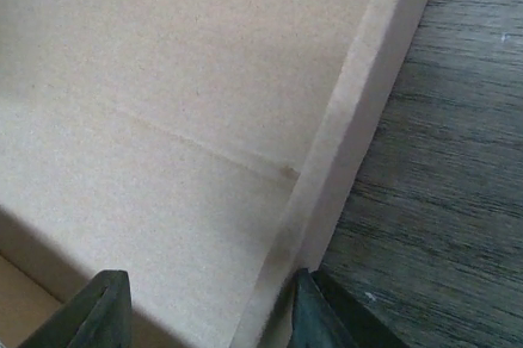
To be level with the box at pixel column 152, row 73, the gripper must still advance 7 centimeters.
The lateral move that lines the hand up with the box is 2 centimeters left.
